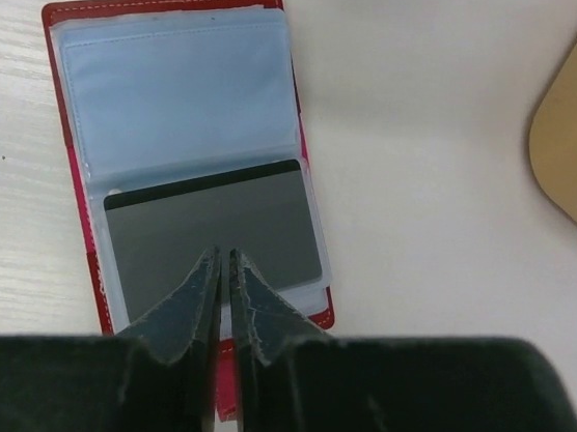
(1) depth of the spot at pixel 440,152
(in centimeters) A rough figure will do. Answer in JSON.
Solution: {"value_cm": 24}
(2) Is the spot at pixel 21,233 more in the foreground than the spot at pixel 392,20? Answer in JSON.
Solution: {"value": true}
(3) What's the distance from my viewpoint to the spot at pixel 66,221? (in centimeters) A rough figure will do. Answer in JSON.
Solution: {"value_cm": 17}
(4) What's the as-the-crow-flies distance from the spot at pixel 66,221 to the spot at pixel 21,233? (in centimeters) A rough figure will do. Answer in JSON.
Solution: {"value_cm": 2}
(5) How much distance lies between the spot at pixel 69,70 and the spot at pixel 50,166, point to point? (in centimeters) A rough figure will do. Answer in JSON.
Solution: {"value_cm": 4}
(6) How much farther than the spot at pixel 285,341 is the spot at pixel 69,70 from the camera? (in centimeters) A rough figure will do. Answer in JSON.
Solution: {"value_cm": 9}
(7) Distance of the spot at pixel 50,166 from the lens? (in centimeters) A rough figure will do. Answer in JSON.
Solution: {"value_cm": 17}
(8) Using depth, how far is the spot at pixel 440,152 from the spot at pixel 392,20? (in centimeters) A rough figure will do. Answer in JSON.
Solution: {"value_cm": 7}
